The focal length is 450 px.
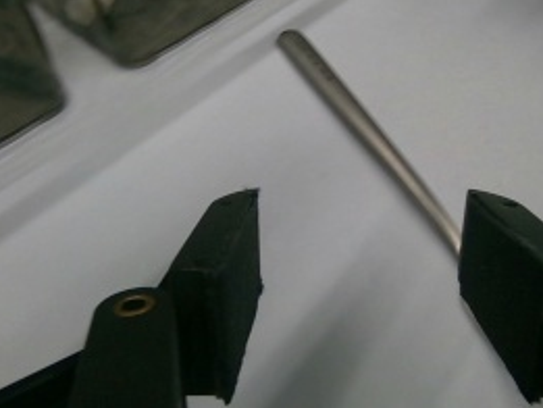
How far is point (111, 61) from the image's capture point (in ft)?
0.638

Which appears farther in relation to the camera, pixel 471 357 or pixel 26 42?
pixel 26 42

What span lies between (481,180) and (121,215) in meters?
0.132

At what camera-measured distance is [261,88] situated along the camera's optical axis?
0.620 feet

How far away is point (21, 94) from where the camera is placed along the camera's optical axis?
0.535ft

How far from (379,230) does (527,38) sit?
14.5 centimetres

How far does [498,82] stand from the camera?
197mm

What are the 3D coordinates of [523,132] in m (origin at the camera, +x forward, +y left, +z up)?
(0.182, -0.108, 0.031)

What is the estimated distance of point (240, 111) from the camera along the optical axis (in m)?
0.182

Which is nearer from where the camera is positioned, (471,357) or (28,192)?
(471,357)

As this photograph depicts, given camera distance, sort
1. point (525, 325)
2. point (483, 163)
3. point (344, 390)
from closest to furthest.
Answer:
point (525, 325) < point (344, 390) < point (483, 163)

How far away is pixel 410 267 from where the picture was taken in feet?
0.484

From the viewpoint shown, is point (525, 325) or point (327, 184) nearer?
point (525, 325)

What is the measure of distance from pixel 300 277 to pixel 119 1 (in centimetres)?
11.9

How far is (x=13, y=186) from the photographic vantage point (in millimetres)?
162

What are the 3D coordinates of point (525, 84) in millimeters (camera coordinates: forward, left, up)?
(197, -118, 56)

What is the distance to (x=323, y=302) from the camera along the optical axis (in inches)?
5.57

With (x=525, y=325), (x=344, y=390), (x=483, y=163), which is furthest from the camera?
(x=483, y=163)

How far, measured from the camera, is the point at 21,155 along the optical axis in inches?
6.63

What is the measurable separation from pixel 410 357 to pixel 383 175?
0.066 meters

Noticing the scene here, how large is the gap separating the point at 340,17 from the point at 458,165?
97 millimetres

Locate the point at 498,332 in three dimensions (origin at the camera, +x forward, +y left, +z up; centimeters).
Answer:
(8.1, -4.2, -2.4)

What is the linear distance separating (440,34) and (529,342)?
0.601 ft
